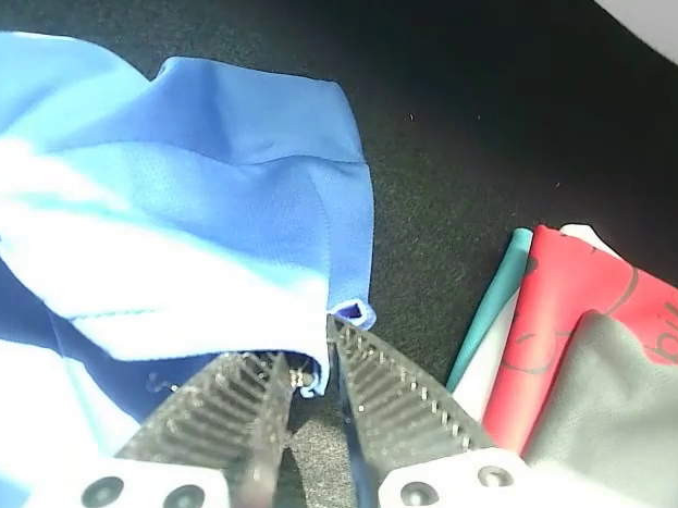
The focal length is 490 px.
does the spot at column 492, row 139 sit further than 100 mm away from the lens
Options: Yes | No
Yes
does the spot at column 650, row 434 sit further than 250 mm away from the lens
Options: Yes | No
No
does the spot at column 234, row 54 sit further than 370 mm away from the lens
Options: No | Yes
No
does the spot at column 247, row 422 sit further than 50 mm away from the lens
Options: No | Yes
Yes
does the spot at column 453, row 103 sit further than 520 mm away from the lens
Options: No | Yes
No
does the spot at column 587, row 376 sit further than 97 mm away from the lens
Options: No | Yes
Yes
